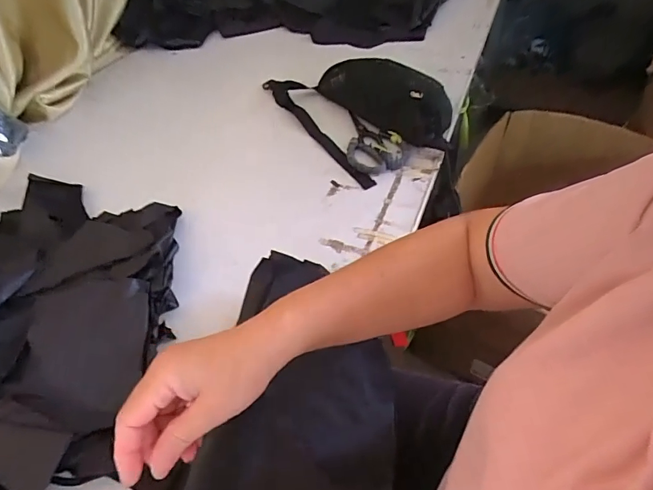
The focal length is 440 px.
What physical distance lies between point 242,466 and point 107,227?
39.8 cm

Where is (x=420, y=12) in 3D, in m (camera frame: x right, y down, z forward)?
(0.221, -0.547, 1.029)

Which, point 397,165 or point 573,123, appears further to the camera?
point 573,123

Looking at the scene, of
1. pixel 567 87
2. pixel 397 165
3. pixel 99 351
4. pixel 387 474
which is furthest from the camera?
pixel 567 87

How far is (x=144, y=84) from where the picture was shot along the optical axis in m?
1.133

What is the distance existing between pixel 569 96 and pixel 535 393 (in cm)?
185.8

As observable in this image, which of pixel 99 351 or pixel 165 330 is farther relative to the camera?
pixel 165 330

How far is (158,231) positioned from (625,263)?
558mm

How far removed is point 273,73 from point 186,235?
2.005 ft

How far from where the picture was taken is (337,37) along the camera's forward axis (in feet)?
3.300

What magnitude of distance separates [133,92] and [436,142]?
827mm

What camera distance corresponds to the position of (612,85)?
5.748 feet

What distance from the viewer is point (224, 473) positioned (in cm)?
42.0

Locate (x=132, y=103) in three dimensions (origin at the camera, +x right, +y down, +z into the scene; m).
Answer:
(-0.515, -0.377, 1.163)

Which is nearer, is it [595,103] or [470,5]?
[470,5]

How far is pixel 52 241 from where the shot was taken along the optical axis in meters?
0.672

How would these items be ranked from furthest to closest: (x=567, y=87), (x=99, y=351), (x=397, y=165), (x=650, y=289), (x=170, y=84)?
(x=567, y=87)
(x=170, y=84)
(x=397, y=165)
(x=99, y=351)
(x=650, y=289)

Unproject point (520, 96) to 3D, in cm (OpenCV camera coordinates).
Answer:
(75.1, -57.2, 168.9)

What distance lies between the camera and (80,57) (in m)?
0.870

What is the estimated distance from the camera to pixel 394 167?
0.728 metres

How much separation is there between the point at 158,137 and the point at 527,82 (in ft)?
4.499

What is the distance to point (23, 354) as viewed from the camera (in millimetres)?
502

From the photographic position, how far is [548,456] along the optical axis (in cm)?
24.5
